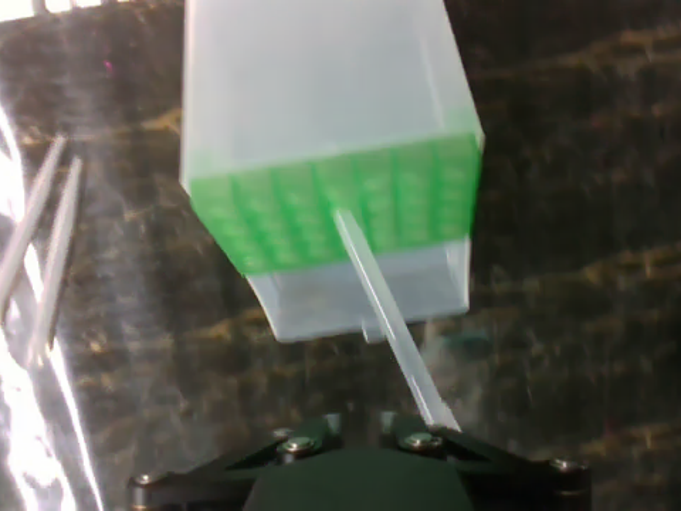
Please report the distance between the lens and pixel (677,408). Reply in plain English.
Pixel (677,408) appears at a camera distance of 47.0 centimeters.
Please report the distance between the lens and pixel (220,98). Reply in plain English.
Pixel (220,98) appears at a camera distance of 28.0 centimeters.
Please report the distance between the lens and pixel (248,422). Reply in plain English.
Pixel (248,422) appears at a camera distance of 47.6 centimeters.
